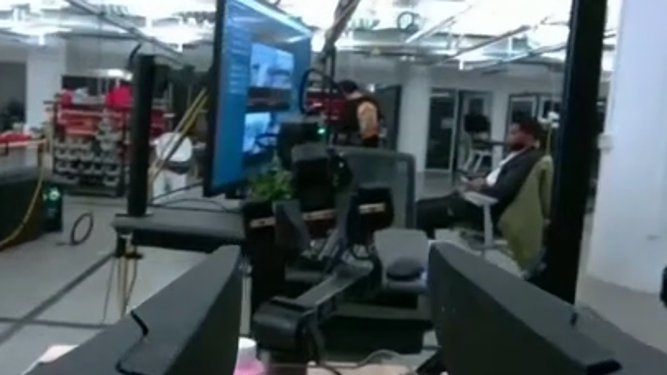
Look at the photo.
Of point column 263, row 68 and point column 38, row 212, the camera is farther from point column 38, row 212.
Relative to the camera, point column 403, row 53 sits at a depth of 5.05 metres.
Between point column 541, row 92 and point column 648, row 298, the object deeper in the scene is point column 541, row 92.
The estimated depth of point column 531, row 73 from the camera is 5.09 metres.
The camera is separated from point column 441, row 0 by 4.90 metres.
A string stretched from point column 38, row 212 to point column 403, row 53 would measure 3.60 metres.
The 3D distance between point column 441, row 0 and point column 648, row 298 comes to 2.93 metres.
